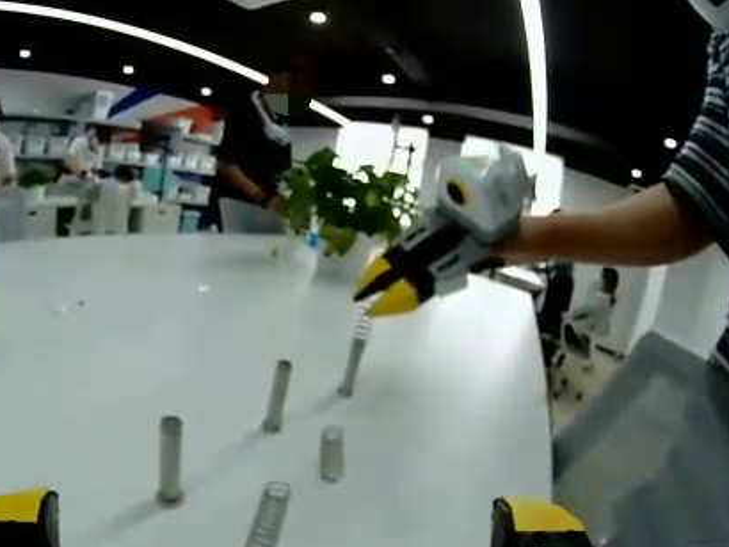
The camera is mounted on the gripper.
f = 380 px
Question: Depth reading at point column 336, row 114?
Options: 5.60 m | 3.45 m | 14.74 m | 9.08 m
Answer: 5.60 m

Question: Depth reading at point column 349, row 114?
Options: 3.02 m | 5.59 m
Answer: 5.59 m

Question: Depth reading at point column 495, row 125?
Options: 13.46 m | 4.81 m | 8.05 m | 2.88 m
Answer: 4.81 m

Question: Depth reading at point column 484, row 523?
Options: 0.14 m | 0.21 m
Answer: 0.21 m

